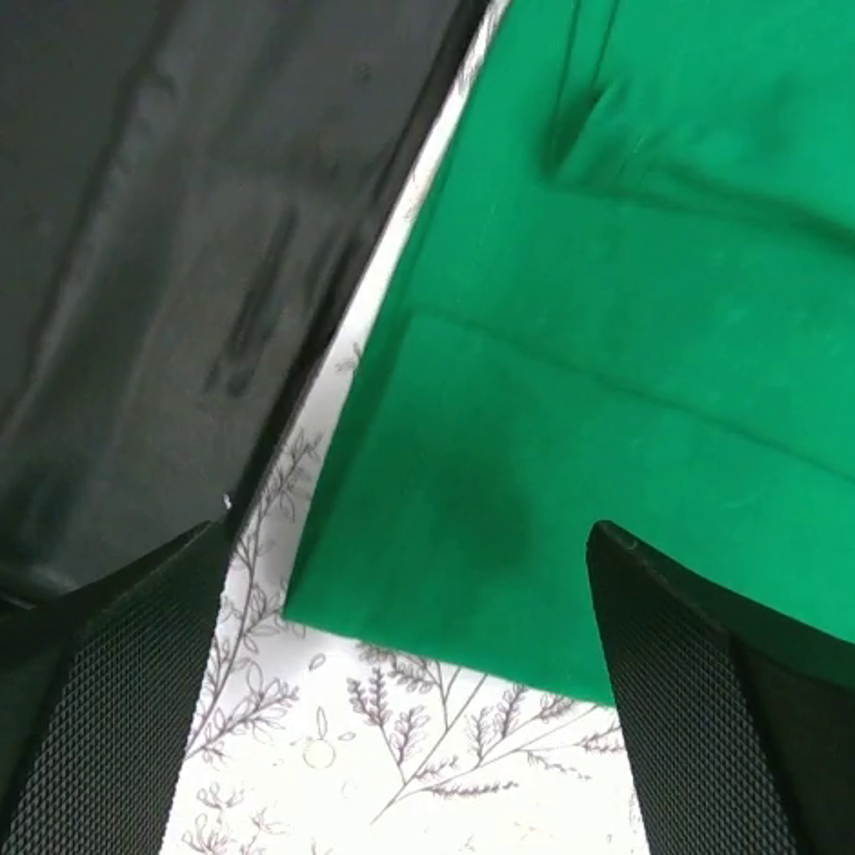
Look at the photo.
Forward distance along the approach axis, fingertips to the green fabric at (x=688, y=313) (cm)? Leave out the unit.
6.5
For the next grasp on the green fabric, shift left or shift right?
right
